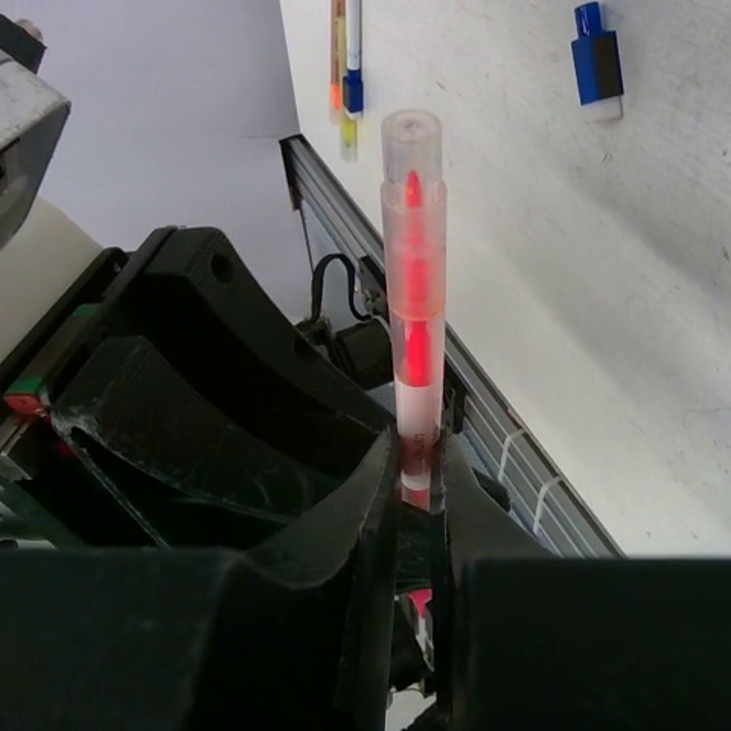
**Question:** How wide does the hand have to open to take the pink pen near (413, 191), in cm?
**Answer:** 1.0 cm

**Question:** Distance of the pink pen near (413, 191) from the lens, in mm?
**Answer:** 95 mm

